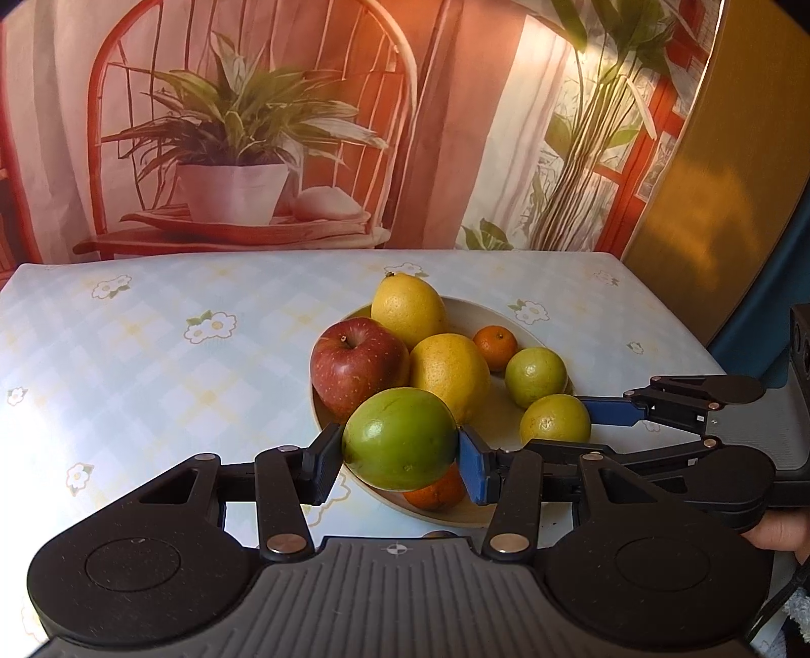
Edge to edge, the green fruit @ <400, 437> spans 4.4 cm.
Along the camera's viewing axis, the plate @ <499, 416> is 27.0 cm out.
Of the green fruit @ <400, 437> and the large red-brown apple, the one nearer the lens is the green fruit.
